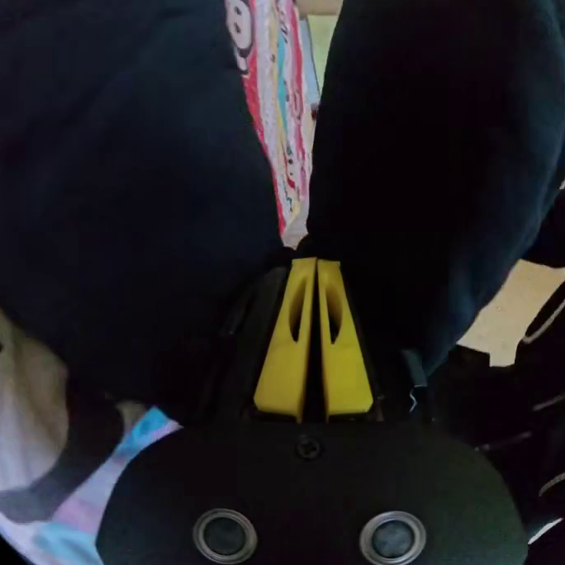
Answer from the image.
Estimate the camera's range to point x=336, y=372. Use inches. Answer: 2.8 inches.
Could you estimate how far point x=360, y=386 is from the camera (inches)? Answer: 2.6 inches.
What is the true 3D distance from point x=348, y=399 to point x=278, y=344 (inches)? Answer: 1.2 inches.
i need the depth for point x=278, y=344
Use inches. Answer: 3.3 inches.
